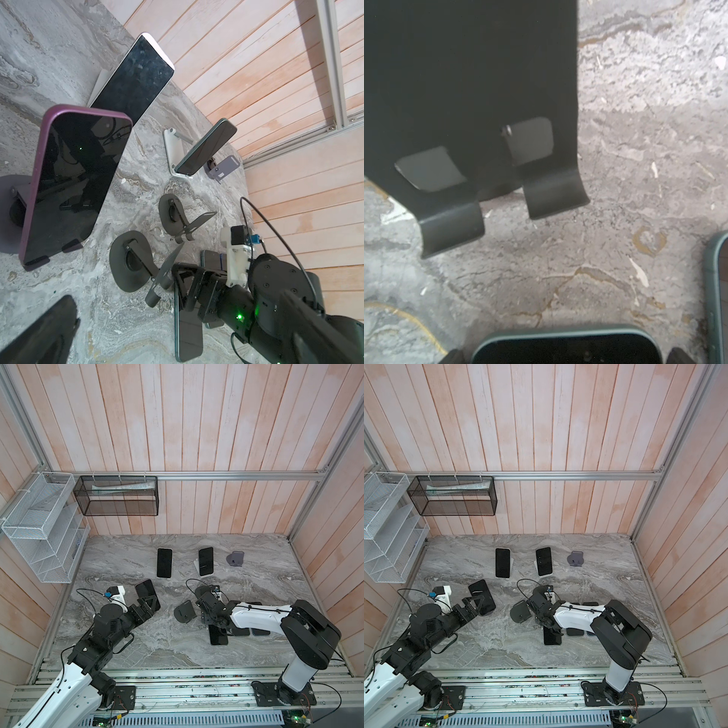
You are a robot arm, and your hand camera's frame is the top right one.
jaw tip to the empty black stand at column 439, row 95 distance: 89 millimeters
